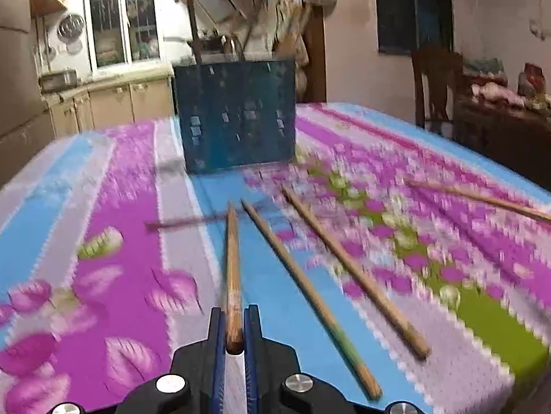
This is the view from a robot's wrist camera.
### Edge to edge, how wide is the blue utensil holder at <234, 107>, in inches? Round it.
6 in.

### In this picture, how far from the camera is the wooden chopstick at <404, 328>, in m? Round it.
0.17 m.

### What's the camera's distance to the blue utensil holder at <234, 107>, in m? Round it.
0.39 m.

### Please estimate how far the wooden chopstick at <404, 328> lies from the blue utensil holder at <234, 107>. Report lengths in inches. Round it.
12 in.

